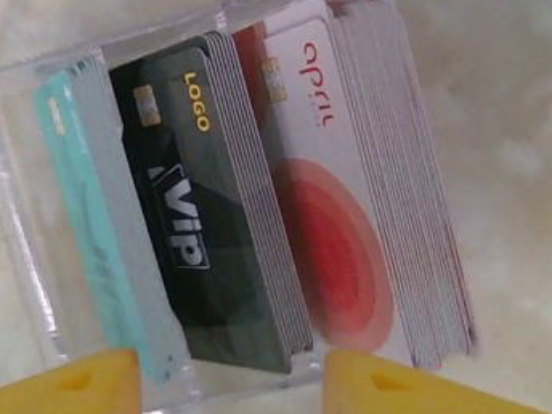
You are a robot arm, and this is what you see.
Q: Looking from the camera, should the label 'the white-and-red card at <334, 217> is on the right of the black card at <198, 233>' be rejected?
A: no
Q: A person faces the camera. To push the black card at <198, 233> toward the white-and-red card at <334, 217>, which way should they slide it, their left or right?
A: left
